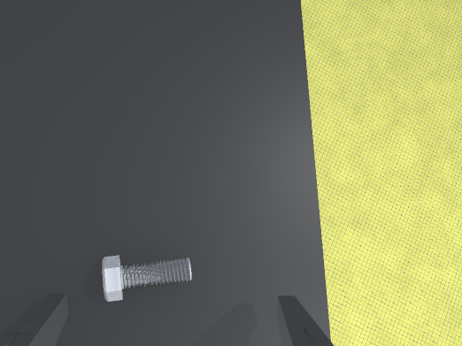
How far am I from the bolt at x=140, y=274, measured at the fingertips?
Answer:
11 mm
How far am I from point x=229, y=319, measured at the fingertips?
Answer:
18 mm
